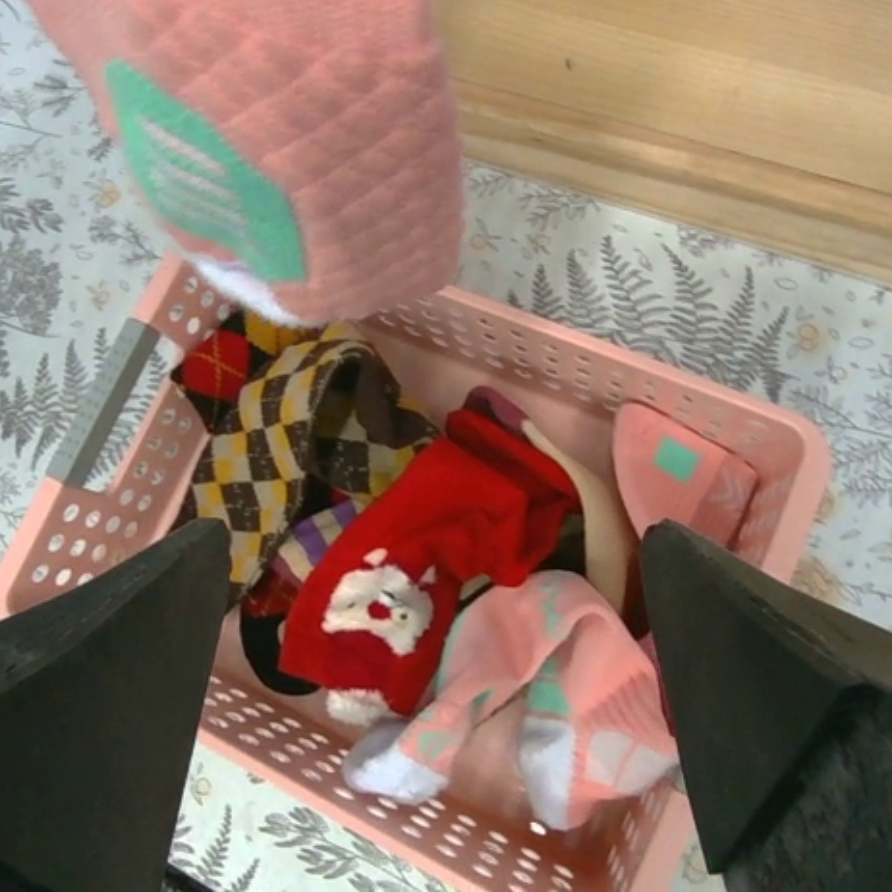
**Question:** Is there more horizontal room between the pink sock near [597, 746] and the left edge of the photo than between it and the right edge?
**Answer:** Yes

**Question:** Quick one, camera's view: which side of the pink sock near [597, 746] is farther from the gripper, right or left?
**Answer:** Right

